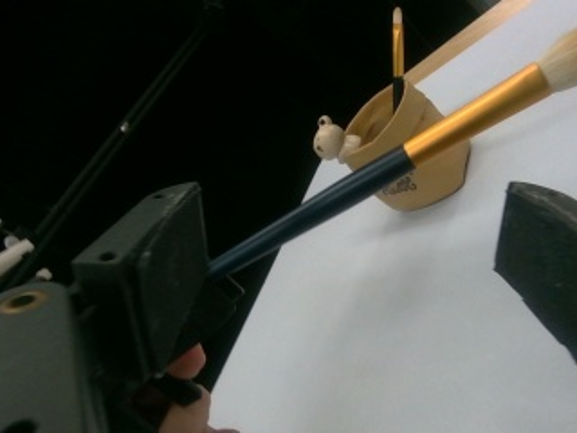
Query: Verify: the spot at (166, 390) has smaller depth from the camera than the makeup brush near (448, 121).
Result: Nope.
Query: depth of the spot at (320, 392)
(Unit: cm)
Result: 29.5 cm.
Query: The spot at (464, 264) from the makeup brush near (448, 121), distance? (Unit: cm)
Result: 17.1 cm.
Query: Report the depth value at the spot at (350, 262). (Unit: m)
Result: 0.364 m.
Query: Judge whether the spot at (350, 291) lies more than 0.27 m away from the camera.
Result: Yep.
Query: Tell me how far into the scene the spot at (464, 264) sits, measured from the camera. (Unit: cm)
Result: 23.6 cm.
